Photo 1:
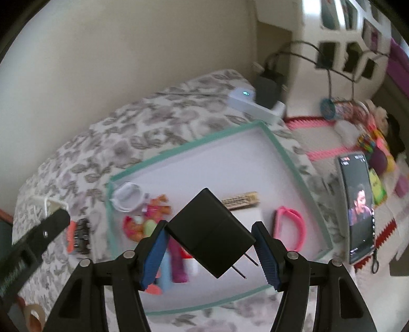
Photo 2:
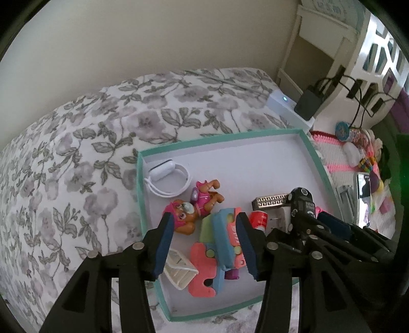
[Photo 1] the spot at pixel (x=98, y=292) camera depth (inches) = 1.8
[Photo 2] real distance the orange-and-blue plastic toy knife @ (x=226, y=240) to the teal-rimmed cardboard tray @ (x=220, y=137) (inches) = 5.7
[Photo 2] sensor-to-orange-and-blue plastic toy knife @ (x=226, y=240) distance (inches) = 6.1
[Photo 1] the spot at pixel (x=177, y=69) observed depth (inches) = 16.9
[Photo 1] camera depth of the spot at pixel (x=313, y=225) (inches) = 6.8
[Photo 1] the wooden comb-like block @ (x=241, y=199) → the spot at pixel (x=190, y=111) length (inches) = 9.1
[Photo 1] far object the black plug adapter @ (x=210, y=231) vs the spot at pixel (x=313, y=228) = spot at pixel (x=313, y=228)
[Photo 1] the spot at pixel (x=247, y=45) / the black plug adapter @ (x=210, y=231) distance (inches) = 21.6
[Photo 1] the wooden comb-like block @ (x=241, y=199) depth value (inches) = 7.9
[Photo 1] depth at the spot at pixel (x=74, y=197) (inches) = 11.4
